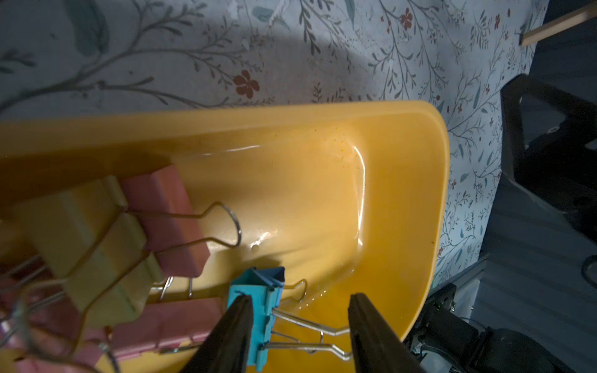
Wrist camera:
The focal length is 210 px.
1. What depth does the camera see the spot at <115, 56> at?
approximately 8.9 centimetres
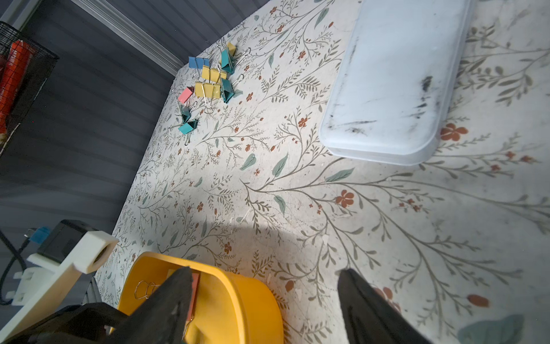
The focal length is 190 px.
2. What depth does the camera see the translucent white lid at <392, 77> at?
approximately 15.4 centimetres
